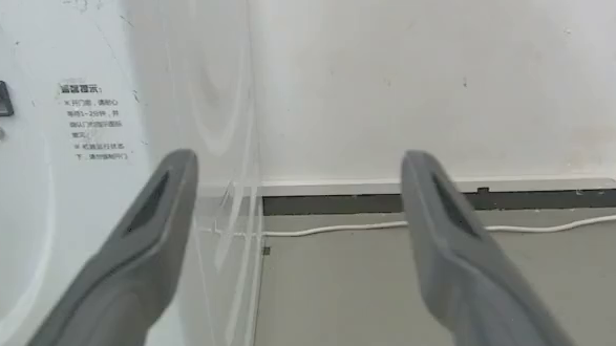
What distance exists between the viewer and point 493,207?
0.95 m

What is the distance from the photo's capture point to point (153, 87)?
283 mm

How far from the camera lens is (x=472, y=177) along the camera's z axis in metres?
0.93

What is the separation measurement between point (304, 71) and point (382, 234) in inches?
12.60

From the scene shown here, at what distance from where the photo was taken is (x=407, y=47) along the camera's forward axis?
80.9cm

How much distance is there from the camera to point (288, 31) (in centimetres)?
79.3

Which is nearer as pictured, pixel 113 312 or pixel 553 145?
pixel 113 312

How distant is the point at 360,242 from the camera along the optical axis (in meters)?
0.91

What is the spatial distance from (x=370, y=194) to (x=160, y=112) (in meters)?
0.68

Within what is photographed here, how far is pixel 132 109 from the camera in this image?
0.895 feet

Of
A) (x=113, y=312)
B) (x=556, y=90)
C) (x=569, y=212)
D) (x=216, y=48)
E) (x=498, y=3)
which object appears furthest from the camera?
(x=569, y=212)

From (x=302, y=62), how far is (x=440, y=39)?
22.0 centimetres

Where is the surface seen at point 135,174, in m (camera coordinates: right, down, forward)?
(-0.100, 0.000, 0.293)

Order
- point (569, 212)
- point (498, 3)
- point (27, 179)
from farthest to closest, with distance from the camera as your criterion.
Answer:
point (569, 212) > point (498, 3) > point (27, 179)

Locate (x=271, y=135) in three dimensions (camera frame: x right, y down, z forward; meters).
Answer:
(-0.066, -0.067, 0.885)

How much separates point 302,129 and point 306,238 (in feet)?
0.64

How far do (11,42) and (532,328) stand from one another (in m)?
0.27

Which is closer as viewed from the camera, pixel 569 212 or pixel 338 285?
pixel 338 285

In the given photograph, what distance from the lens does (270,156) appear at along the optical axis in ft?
2.97

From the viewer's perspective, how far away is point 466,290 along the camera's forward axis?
0.08 m

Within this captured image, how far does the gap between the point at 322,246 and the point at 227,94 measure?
1.409 feet

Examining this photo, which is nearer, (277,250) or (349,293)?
(349,293)

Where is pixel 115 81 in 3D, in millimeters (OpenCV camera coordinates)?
(-103, -49, 264)
